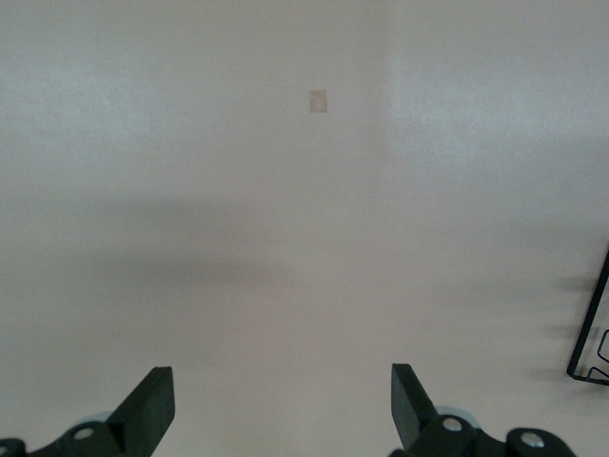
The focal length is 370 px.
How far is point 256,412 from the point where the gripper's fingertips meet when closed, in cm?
50.0

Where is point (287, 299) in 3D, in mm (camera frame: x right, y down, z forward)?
(-30, 101, 562)

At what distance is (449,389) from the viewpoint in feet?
1.91

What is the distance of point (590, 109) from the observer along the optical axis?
495 mm

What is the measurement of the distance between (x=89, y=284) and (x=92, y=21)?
37.5 cm

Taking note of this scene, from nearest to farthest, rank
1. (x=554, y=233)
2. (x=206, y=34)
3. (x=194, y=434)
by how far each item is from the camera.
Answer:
(x=206, y=34), (x=554, y=233), (x=194, y=434)

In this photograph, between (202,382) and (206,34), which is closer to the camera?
(206,34)

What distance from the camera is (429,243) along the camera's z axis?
0.54 metres

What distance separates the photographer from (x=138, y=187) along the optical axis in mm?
535

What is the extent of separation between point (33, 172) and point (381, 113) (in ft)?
1.67

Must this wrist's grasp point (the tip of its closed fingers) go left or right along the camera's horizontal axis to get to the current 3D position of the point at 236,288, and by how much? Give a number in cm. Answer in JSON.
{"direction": "left", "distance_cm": 9.7}

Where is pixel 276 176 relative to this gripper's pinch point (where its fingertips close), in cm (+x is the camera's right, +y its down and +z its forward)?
(-3.4, -14.2, 36.2)

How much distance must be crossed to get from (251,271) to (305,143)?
205mm

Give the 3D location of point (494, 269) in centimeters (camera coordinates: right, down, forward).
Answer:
(27.6, 5.5, 54.2)

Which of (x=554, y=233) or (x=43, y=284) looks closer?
(x=554, y=233)

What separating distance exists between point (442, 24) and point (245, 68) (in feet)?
0.88

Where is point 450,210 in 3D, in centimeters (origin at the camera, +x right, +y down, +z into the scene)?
(20.5, -3.1, 52.8)

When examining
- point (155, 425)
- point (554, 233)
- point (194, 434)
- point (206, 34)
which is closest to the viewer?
point (155, 425)

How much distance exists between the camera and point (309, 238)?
1.779 feet

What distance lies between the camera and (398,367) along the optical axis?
14.5 cm

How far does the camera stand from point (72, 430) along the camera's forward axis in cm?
10.1

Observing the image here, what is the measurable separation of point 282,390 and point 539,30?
24.89 inches

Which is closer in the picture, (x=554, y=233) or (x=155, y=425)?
(x=155, y=425)

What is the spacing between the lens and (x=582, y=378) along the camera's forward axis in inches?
22.10

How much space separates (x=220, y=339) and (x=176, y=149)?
296mm

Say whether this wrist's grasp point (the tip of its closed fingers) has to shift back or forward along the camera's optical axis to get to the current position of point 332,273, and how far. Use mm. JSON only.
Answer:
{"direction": "forward", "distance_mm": 387}

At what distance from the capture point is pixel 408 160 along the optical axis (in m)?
0.52
